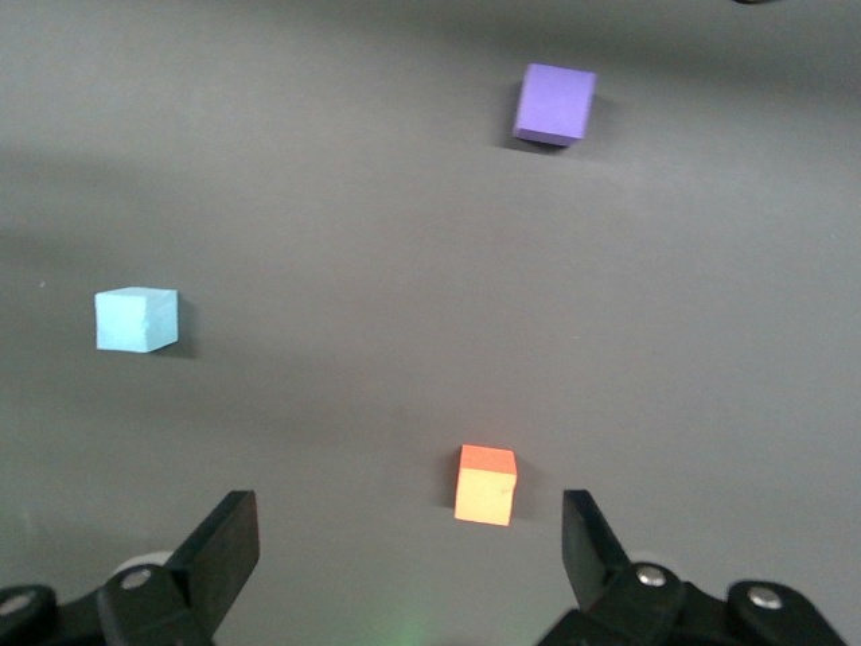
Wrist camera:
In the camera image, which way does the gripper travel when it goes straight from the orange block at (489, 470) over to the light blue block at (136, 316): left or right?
left
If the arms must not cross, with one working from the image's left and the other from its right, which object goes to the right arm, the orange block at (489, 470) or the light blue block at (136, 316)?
the orange block
